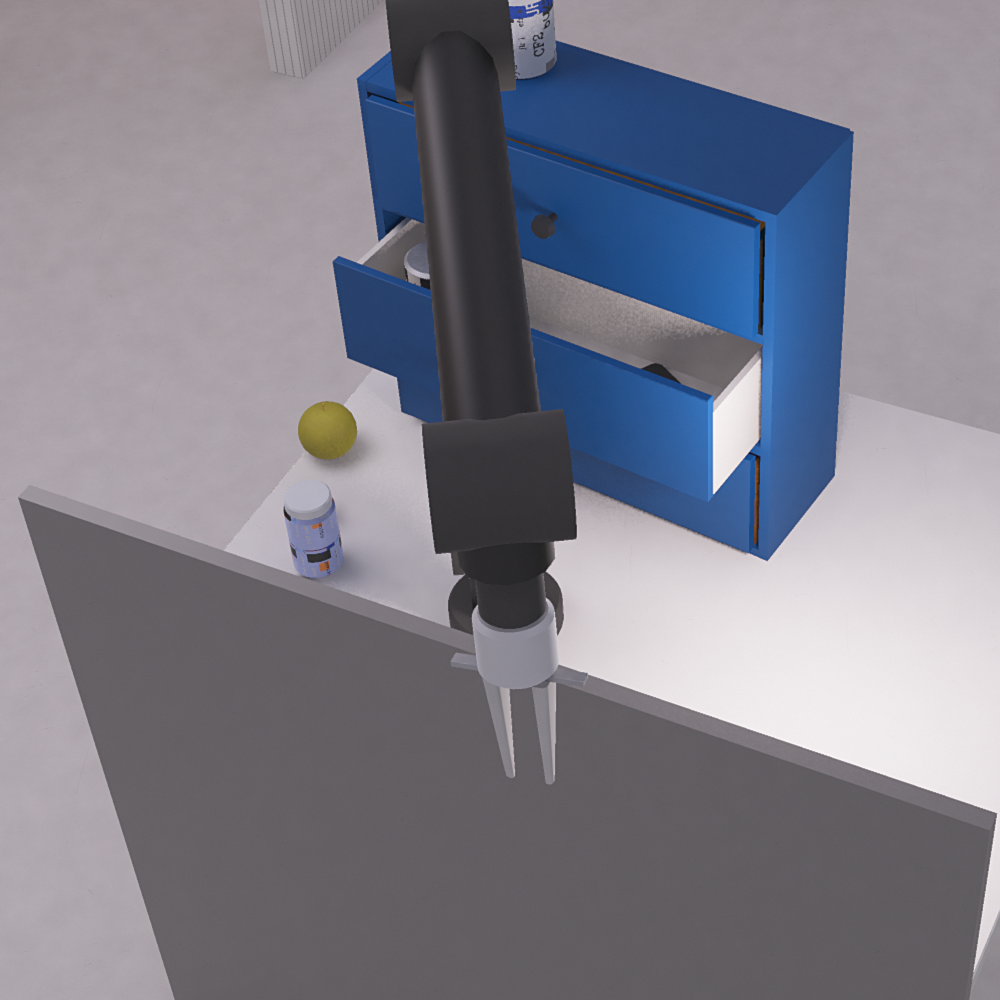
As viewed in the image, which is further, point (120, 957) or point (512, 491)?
point (120, 957)

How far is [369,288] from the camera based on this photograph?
7.967 feet

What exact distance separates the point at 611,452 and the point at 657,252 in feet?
0.774

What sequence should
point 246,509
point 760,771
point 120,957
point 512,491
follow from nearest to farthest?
1. point 512,491
2. point 760,771
3. point 120,957
4. point 246,509

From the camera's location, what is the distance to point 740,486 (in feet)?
7.939

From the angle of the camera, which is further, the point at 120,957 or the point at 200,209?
the point at 200,209

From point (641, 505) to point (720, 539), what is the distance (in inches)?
4.25

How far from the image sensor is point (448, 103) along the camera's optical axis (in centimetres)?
182.7

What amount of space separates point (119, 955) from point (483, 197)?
1.508 m

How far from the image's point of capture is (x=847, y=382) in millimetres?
3628

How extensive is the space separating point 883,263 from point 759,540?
1.506m

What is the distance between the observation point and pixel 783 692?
2.348 metres

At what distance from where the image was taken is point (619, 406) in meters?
2.305

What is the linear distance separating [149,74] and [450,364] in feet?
9.825

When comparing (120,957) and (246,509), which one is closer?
(120,957)

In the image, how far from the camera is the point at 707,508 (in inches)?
97.54

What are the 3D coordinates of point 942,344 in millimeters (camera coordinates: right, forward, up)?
(763, 3682, 268)

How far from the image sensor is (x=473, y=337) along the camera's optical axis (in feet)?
5.479

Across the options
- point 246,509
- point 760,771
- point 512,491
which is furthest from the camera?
point 246,509

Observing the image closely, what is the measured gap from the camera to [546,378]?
2.346 m

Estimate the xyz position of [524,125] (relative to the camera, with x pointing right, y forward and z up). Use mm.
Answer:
(26, 2294, 402)

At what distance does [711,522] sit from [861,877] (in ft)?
2.137

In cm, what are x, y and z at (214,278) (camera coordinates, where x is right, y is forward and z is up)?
(-52.9, 395.7, 41.0)
